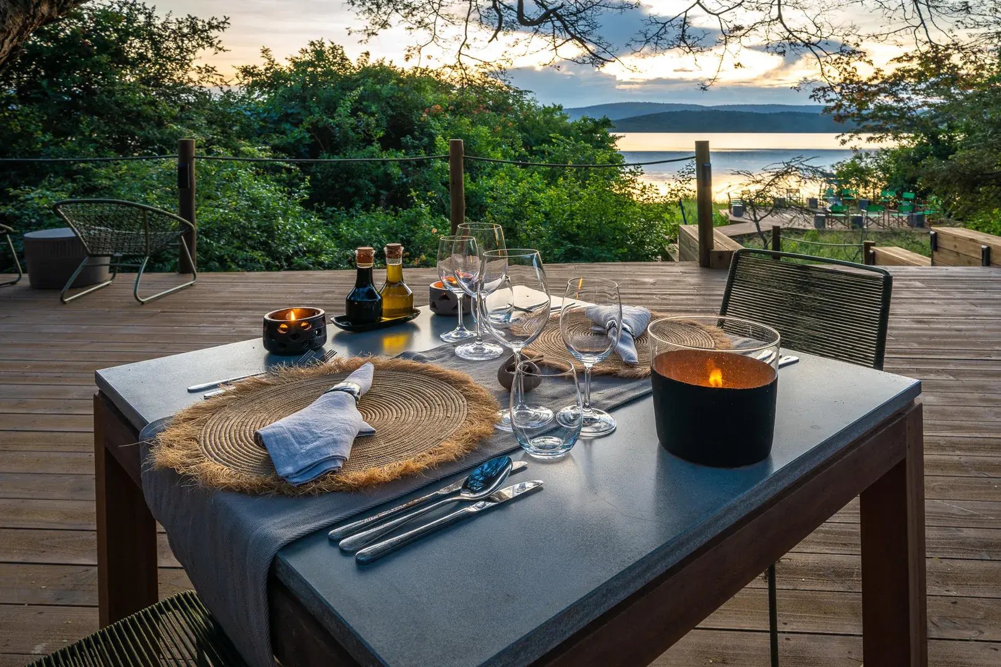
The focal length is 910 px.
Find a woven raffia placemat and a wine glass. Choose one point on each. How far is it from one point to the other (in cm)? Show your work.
Woven raffia placemat: at (389, 405), depth ~ 104.8 cm
Wine glass: at (515, 312), depth ~ 109.0 cm
Difference across the image ~ 18.1 cm
Depth difference = 109.0 - 104.8 = 4.2 cm
Straight-line distance = sqrt(difference across the image**2 + depth difference**2) = sqrt(18.1**2 + 4.2**2) = 18.6 cm
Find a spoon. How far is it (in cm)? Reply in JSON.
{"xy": [467, 492], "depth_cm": 85.0}
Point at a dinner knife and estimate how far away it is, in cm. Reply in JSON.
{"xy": [405, 507], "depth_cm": 82.8}
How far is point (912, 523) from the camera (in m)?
1.118
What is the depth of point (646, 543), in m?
0.774
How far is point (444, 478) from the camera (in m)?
0.885
